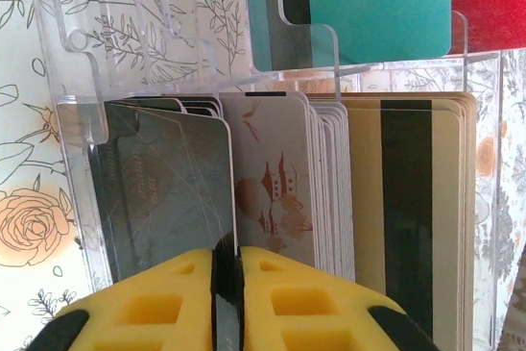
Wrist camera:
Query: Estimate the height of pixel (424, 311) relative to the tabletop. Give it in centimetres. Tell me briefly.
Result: It's 8.5 centimeters up.
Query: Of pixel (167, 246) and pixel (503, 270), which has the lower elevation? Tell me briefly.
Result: Pixel (503, 270) is lower.
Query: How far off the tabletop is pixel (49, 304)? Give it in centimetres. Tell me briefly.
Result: Its height is 0.0 centimeters.
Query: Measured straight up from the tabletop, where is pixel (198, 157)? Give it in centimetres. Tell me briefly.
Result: Its height is 6.7 centimeters.
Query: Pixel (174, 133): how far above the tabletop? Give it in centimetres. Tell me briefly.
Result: Its height is 6.0 centimeters.
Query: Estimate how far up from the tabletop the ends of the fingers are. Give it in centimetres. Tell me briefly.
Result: The drop is 6.6 centimeters.
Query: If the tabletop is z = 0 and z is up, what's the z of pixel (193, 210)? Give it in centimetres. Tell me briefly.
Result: It's 6.3 centimeters up.
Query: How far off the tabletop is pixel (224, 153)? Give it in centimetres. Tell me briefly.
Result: It's 7.4 centimeters up.
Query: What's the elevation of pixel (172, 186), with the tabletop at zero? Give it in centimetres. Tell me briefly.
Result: It's 5.6 centimeters up.
